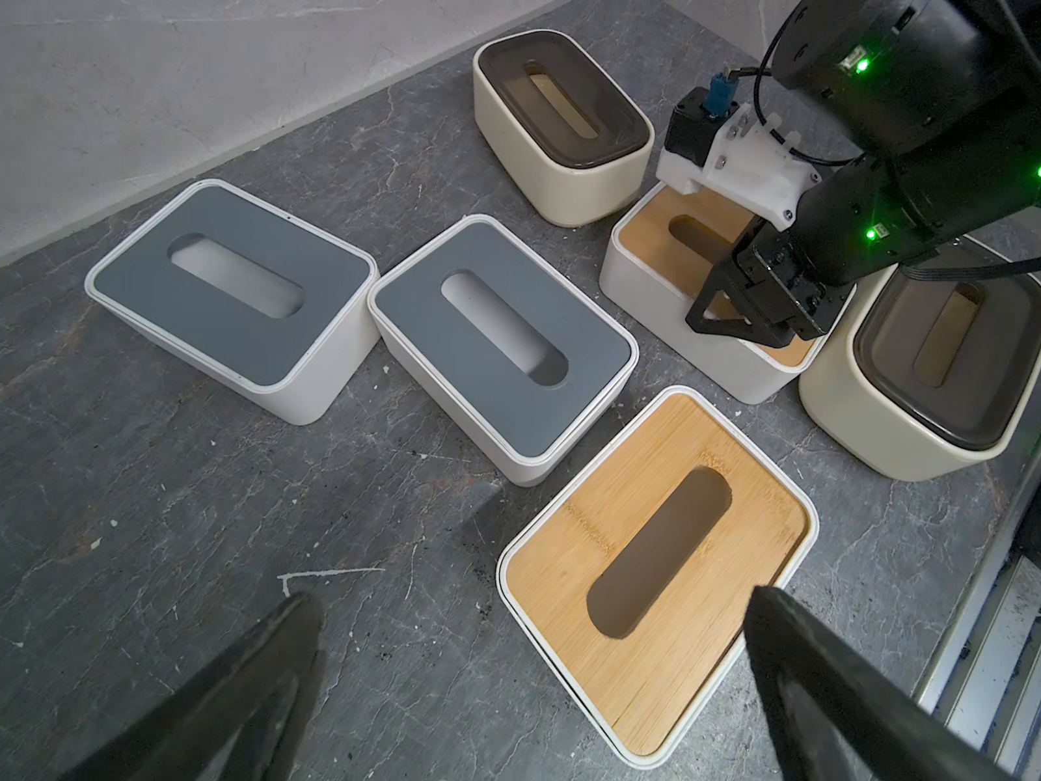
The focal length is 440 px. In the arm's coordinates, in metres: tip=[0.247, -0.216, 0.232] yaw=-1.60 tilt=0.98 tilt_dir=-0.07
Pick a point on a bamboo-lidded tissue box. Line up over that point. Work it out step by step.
Bamboo-lidded tissue box: at (681, 522)
Spot straight below the gripper: (514, 629)
Offset right in the image ≈ 0.099 m
Offset up in the image ≈ 0.052 m
Image right, in the arm's axes = (cos(yaw), sin(yaw)) = (cos(-1.60), sin(-1.60)) = (-0.029, -1.000)
Image up, in the arm's axes = (-sin(yaw), cos(yaw)) = (1.000, -0.029)
Move = offset right × image right + offset up × image up = 0.099 × (-0.029, -1.000) + 0.052 × (1.000, -0.029) = (0.049, -0.101) m
Target = tip + move = (0.247, -0.216) + (0.049, -0.101) = (0.296, -0.317) m
Distance to move = √(0.049² + (-0.101)²) = 0.112 m
Already lined up (within 0.02 m)? 0.112 ≥ 0.02, so no
